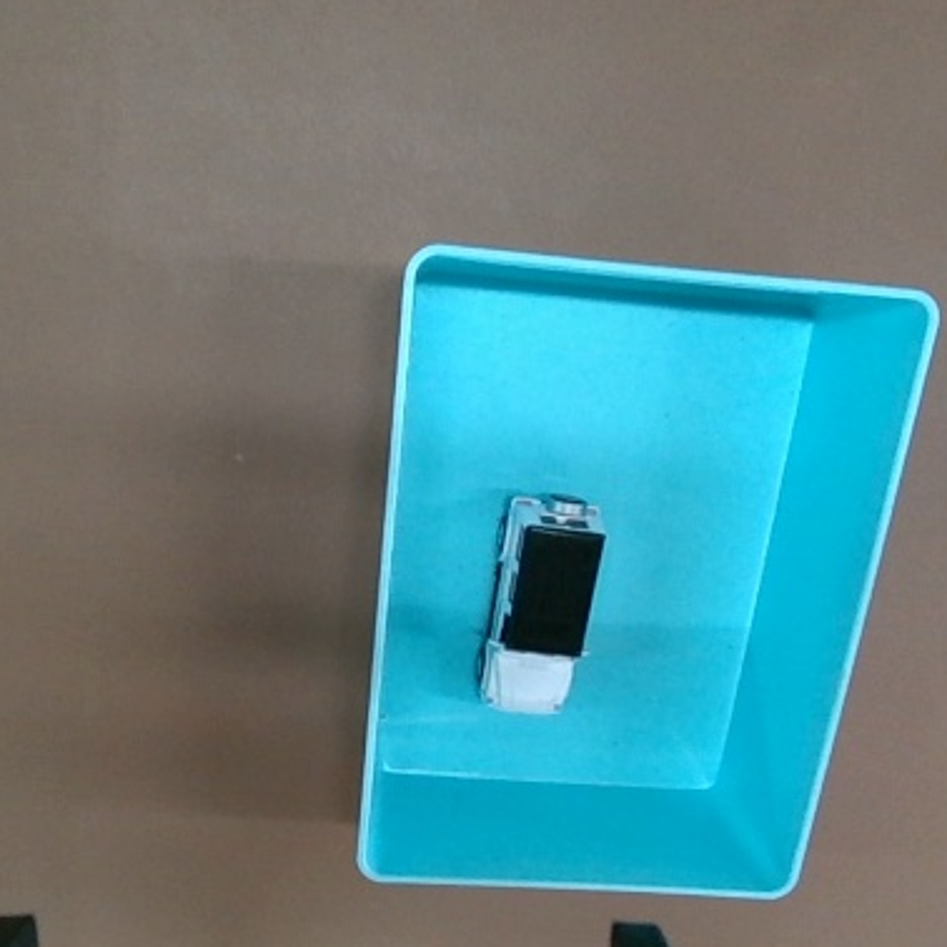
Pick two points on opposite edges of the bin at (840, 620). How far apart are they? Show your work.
Actual size ≈ 25.8 cm
Opposite edges: (381, 561), (868, 607)
Size in the image = sqrt((868 - 381)^2 + (607 - 561)^2) = 489 px
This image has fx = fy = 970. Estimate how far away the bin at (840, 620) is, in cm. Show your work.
Depth = focal length * actual size / size in the image = 970 * 25.8 / 489 = 51.2 cm
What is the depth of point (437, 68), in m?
0.480
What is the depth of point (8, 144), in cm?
48.3
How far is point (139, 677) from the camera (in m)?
0.579
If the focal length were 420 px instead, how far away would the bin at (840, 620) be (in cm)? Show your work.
Depth = focal length * actual size / size in the image = 420 * 25.8 / 489 = 22.2 cm
